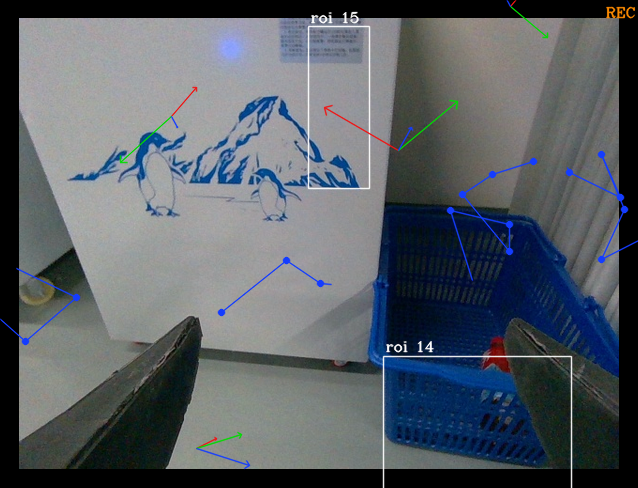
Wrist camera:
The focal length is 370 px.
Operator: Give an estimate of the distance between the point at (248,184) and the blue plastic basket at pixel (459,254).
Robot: Approximately 0.524 meters.
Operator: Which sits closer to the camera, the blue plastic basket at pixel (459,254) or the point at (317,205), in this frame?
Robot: The nearer one is the point at (317,205).
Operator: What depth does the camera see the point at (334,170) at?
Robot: Its depth is about 0.512 meters.
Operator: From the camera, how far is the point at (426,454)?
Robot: Roughly 0.656 meters from the viewpoint.
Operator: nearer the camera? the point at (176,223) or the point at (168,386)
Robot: The point at (168,386) is closest.
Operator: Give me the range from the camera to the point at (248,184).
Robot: About 0.532 meters from the camera.
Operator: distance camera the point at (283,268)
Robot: Somewhere near 0.607 meters.
